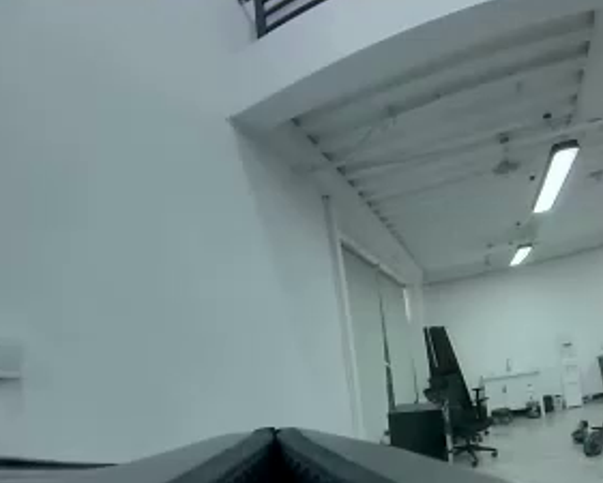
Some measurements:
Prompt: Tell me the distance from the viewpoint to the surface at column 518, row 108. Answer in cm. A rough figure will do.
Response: approximately 196cm

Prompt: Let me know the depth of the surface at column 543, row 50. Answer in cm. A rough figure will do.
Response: approximately 150cm

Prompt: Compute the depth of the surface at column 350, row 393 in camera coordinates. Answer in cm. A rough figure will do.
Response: approximately 201cm

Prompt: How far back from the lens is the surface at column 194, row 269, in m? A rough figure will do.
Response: approximately 1.09m

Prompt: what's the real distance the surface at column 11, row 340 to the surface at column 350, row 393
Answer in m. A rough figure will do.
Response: approximately 1.95m

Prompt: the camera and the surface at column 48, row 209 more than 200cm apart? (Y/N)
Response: N

